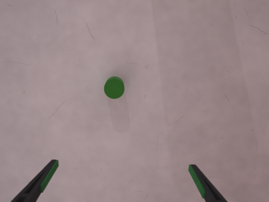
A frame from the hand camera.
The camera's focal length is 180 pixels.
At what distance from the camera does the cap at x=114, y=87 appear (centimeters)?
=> That's 17.3 centimeters.
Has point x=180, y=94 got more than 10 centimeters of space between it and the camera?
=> Yes
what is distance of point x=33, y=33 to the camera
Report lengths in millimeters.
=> About 172 millimeters from the camera.
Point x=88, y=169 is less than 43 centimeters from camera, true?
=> Yes
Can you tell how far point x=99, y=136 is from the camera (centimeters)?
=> Roughly 20.4 centimeters.
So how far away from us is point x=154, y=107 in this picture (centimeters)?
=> About 20.1 centimeters from the camera.
